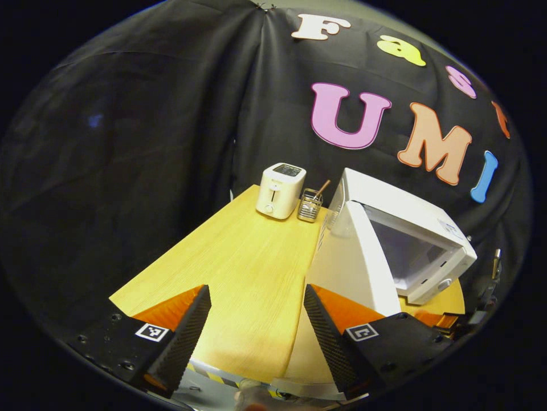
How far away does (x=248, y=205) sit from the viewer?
0.68 m

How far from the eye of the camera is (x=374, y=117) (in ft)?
1.84

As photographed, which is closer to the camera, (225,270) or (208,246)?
(225,270)

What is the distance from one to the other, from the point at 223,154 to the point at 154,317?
80.6 cm

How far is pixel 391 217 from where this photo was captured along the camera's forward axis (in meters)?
0.28

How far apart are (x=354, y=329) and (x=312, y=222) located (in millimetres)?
628

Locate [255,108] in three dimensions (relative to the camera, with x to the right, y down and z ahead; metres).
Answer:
(-0.071, -0.494, 0.712)

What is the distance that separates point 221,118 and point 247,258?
24.55 inches

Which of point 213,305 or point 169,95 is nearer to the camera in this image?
point 213,305

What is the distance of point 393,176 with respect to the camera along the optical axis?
0.63m

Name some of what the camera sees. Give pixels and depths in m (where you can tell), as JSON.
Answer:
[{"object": "microwave", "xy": [407, 228], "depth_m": 0.277}, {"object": "white toaster", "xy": [280, 190], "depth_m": 0.582}, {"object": "wire holder", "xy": [310, 205]}]

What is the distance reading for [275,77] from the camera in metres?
0.64

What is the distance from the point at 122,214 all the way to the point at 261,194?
0.45m

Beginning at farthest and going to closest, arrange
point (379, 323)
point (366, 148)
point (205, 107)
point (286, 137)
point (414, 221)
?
point (286, 137), point (366, 148), point (205, 107), point (414, 221), point (379, 323)

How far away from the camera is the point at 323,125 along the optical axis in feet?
2.24

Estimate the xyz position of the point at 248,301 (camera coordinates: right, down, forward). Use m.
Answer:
(-0.047, 0.221, 0.322)

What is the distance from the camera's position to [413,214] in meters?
0.30

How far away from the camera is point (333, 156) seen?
28.48 inches
